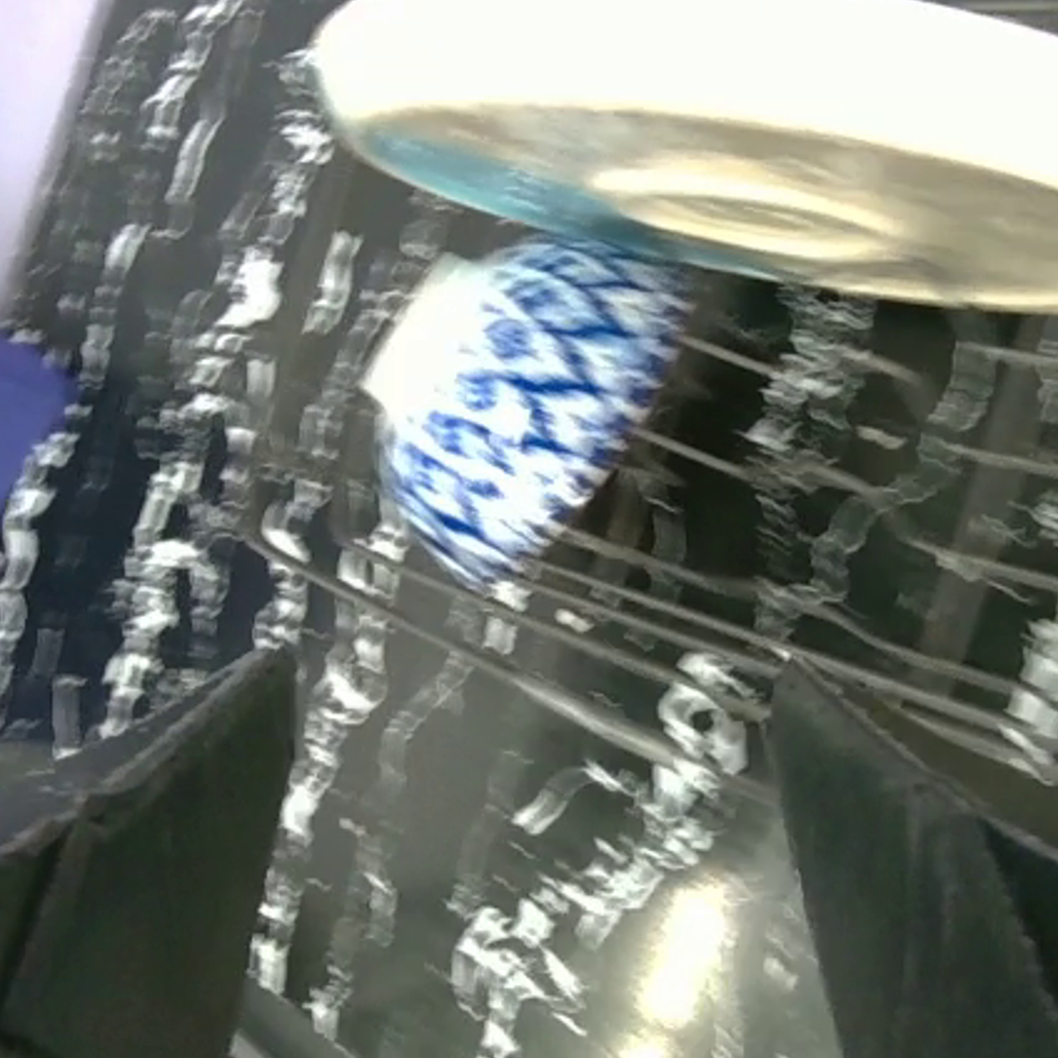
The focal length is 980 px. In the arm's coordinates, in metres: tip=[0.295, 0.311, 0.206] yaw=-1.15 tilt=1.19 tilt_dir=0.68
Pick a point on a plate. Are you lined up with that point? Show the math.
Plate: pixel (854, 140)
Going straight down, the gripper lands at: (863, 733)
Gap right in the picture ~ 0.055 m
Gap up in the picture ~ 0.075 m
Picture right, in the arm's axes = (cos(yaw), sin(yaw)) = (cos(-1.15), sin(-1.15)) = (0.408, -0.913)
Picture up, in the arm's axes = (-sin(yaw), cos(yaw)) = (0.913, 0.408)
Move = gap right * picture right + gap up * picture up = 0.055 * (0.408, -0.913) + 0.075 * (0.913, 0.408) = (0.091, -0.020) m
New position = tip + move = (0.295, 0.311) + (0.091, -0.020) = (0.386, 0.291) m
Length of the move = sqrt(0.091**2 + (-0.020)**2) = 0.093 m
Lined up (within 0.02 m)? 0.093 >= 0.02, so no
